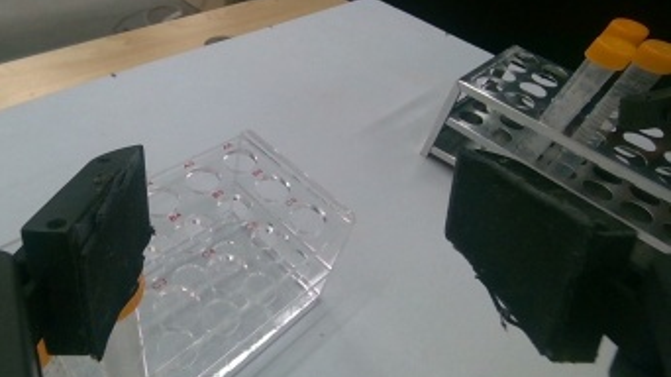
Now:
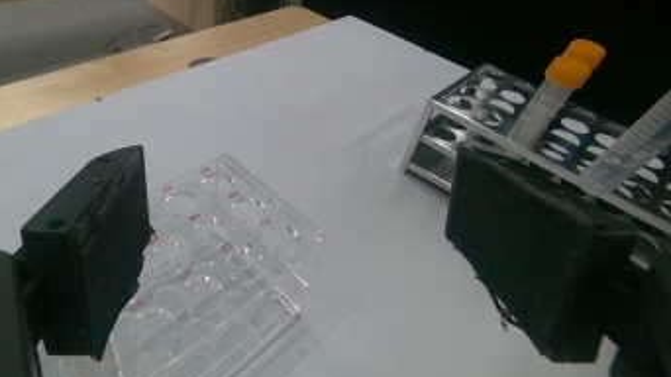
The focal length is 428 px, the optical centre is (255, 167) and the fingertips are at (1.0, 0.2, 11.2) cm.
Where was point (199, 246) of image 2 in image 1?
[221, 224]
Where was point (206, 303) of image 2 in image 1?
[230, 283]
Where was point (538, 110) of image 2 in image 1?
[573, 94]
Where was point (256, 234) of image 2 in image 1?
[278, 214]
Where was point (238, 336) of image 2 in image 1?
[259, 318]
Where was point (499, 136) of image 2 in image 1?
[531, 120]
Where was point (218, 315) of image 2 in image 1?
[241, 295]
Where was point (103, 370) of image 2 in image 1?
[123, 349]
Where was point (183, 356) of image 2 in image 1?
[205, 337]
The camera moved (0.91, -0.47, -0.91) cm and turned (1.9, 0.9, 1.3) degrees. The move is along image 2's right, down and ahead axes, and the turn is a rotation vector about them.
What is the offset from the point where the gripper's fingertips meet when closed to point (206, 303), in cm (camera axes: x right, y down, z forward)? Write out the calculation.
Match in image 1: (230, 283)
Lens distortion: small
Without the rotation = (230, 283) rotated by (-1.9, -0.9, -1.3) degrees = (226, 299)
Parallax in x = 226 − 206 = 20 px
Pixels from centre = 226 − 255 = -29 px
Depth = (focal length × move right − pixels from centre × move ahead) ÷ parallax = (428 × 0.91 − (-29) × (-0.91)) ÷ 20 = (389.48 − 26.39) ÷ 20 = 363.09 ÷ 20 = 18.2 cm
Right of the camera = (x − centre x) × depth ÷ focal length = (206 − 255) × 18.2 ÷ 428 = -2.1 cm
Down from the camera = (y − centre y) × depth ÷ focal length = (303 − 167) × 18.2 ÷ 428 = 5.8 cm
From the fingertips = (right, down, depth) − fingertips = (-2.1, 5.8, 18.2) − (1.0, 0.2, 11.2) = (-3.1, 5.6, 7.0) cm
Between the fingers? no
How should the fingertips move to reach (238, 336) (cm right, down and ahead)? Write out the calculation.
Match in image 1: (259, 318)
Lens distortion: small
Without the rotation = (259, 318) rotated by (-1.9, -0.9, -1.3) degrees = (256, 334)
Parallax in x = 256 − 238 = 18 px
Pixels from centre = 256 − 255 = 1 px
Depth = (focal length × move right − pixels from centre × move ahead) ÷ parallax = (428 × 0.91 − 1 × (-0.91)) ÷ 18 = (389.48 − (-0.91)) ÷ 18 = 390.39 ÷ 18 = 21.7 cm
Right of the camera = (x − centre x) × depth ÷ focal length = (238 − 255) × 21.7 ÷ 428 = -0.9 cm
Down from the camera = (y − centre y) × depth ÷ focal length = (336 − 167) × 21.7 ÷ 428 = 8.6 cm
From the fingertips = (right, down, depth) − fingertips = (-0.9, 8.6, 21.7) − (1.0, 0.2, 11.2) = (-1.9, 8.4, 10.5) cm
Between the fingers? no
